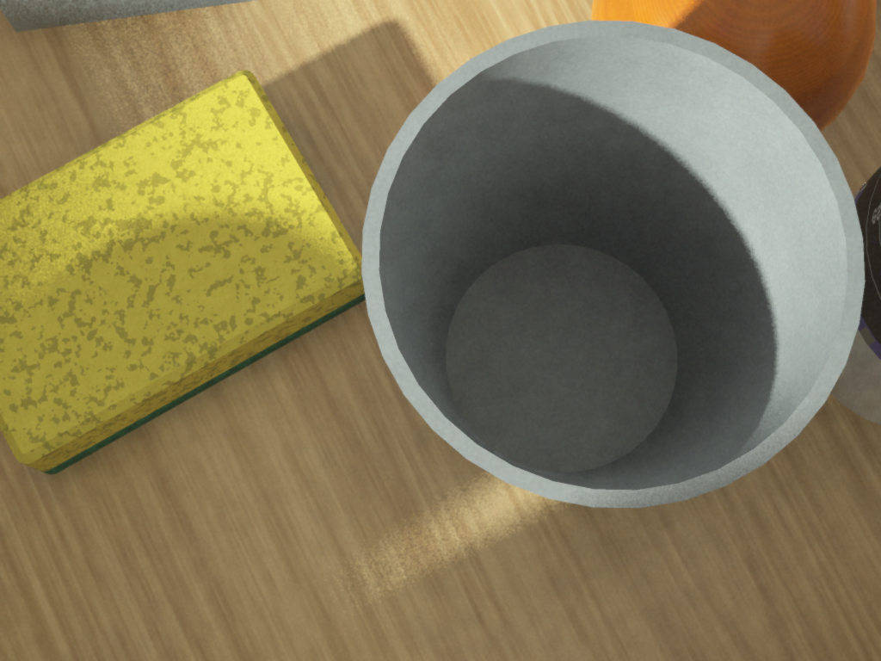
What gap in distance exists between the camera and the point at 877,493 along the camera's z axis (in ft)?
1.101

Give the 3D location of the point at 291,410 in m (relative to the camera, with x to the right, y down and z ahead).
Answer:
(-0.035, 0.019, 0.338)

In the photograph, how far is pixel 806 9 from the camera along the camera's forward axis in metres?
0.299

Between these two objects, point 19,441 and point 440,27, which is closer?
point 19,441

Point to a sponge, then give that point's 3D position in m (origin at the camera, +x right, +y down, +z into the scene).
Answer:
(161, 271), at (-0.062, -0.013, 0.319)

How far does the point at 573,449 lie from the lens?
1.091 ft

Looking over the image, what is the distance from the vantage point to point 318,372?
0.340 meters

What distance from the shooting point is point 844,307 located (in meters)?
0.245

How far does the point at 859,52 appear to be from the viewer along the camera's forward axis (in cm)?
31.0

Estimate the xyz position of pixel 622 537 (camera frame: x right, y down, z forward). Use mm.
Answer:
(42, 48, 333)

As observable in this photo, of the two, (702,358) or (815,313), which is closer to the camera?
(815,313)

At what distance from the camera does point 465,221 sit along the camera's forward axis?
0.305 m

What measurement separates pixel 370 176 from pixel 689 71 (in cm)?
11.0

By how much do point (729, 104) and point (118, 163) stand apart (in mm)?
140

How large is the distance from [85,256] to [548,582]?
0.422 ft

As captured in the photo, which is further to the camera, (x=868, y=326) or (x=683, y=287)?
(x=683, y=287)

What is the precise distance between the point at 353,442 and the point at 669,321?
0.080 meters

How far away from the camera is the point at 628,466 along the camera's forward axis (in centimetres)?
30.6
